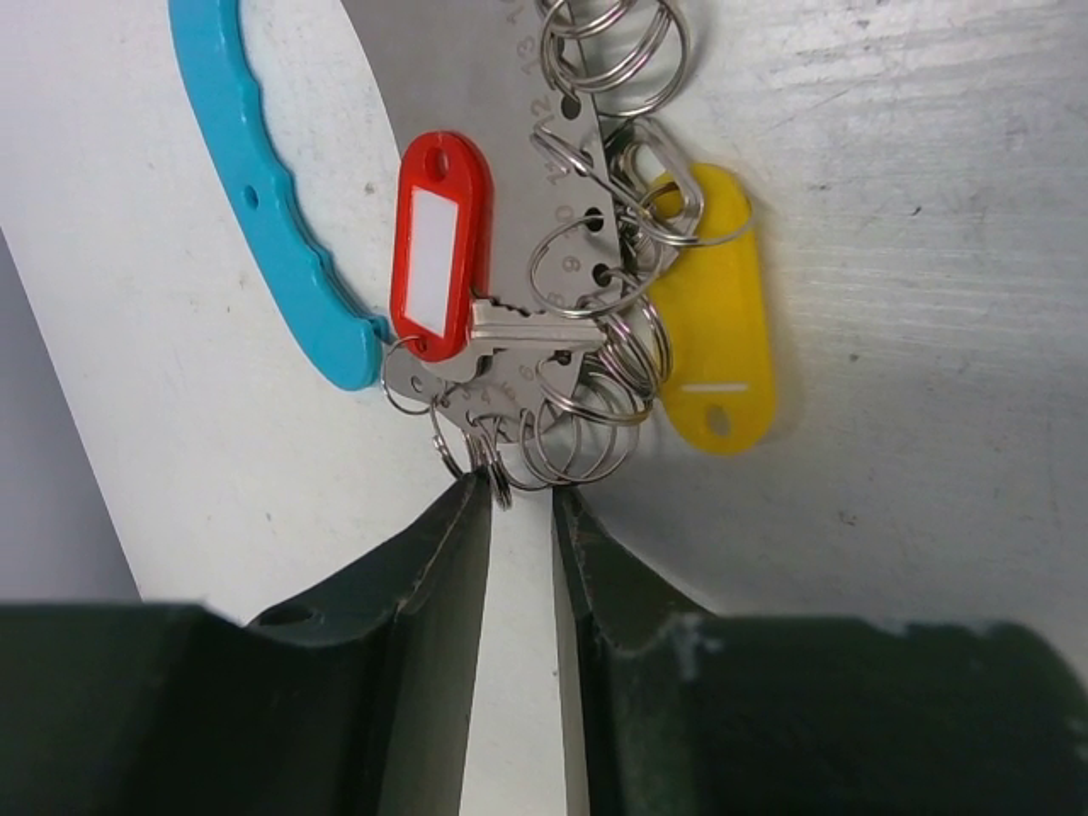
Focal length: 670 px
Question: For an arm entering from the right edge of the camera's view, which of the small silver key located at (500, 330) or the yellow tag located at (719, 390) is first in line?
Answer: The yellow tag.

Question: Tap the small silver key located at (500, 330) on its side farthest from the yellow tag located at (719, 390). Does it scoot left or right as the camera sees it?
Answer: Right.

